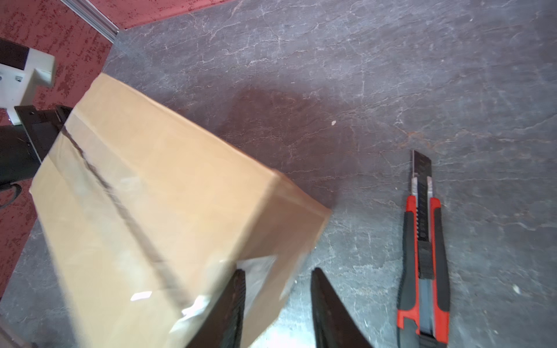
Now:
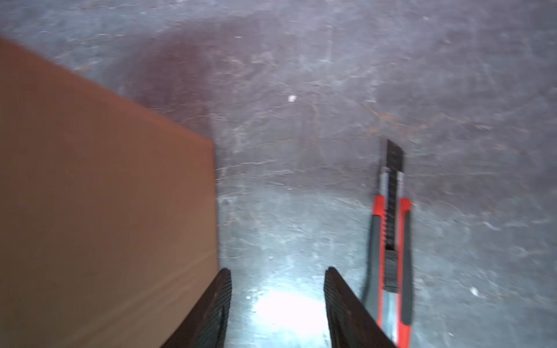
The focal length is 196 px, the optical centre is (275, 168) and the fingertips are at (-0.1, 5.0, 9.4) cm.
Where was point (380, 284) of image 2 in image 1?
[416, 273]
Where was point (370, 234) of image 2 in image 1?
[404, 230]
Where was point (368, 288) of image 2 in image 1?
[404, 280]
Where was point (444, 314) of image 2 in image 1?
[486, 310]
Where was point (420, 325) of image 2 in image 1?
[461, 320]
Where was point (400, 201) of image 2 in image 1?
[430, 200]
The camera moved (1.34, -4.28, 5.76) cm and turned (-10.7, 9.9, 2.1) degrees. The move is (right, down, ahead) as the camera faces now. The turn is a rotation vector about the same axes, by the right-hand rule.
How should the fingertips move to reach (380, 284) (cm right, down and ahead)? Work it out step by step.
In image 1: (416, 273)
Lens distortion: small
With the camera's turn undone = (416, 273) rotated by (10.7, -9.9, -2.1) degrees = (365, 219)
Shift in y = 219 − 284 = -65 px
Pixels from centre = 219 − 168 = 51 px
Depth = (focal length × move down − pixels from centre × move ahead) ÷ shift = (196 × (-4.28) − 51 × 5.76) ÷ (-65) = (-838.88 − 293.76) ÷ (-65) = -1132.64 ÷ (-65) = 17.4 cm
Right of the camera ≈ 9.4 cm
Down from the camera ≈ 9.7 cm
From the fingertips = (right, down, depth) − fingertips = (9.4, 9.7, 17.4) − (-0.1, 5.0, 9.4) = (9.5, 4.7, 8.0) cm
Would the fingertips close on that exact spot? no
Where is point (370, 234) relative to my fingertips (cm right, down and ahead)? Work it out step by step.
In image 1: (404, 230)
Lens distortion: small
With the camera's turn undone = (404, 230) rotated by (10.7, -9.9, -2.1) degrees = (358, 184)
Shift in y = 184 − 234 = -50 px
Pixels from centre = 184 − 168 = 16 px
Depth = (focal length × move down − pixels from centre × move ahead) ÷ shift = (196 × (-4.28) − 16 × 5.76) ÷ (-50) = (-838.88 − 92.16) ÷ (-50) = -931.04 ÷ (-50) = 18.6 cm
Right of the camera ≈ 9.0 cm
Down from the camera ≈ 5.9 cm
From the fingertips = (right, down, depth) − fingertips = (9.0, 5.9, 18.6) − (-0.1, 5.0, 9.4) = (9.1, 0.9, 9.2) cm
Would the fingertips close on that exact spot? no
